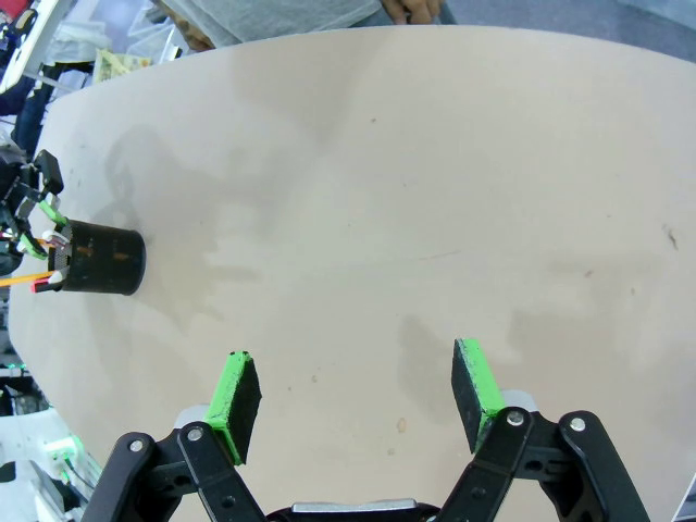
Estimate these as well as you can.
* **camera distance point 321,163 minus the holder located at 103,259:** -2.1in.
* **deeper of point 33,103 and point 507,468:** Point 33,103.
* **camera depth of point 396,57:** 11.4in.
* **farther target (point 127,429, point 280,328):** Point 127,429.
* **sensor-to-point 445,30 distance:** 10.6in.
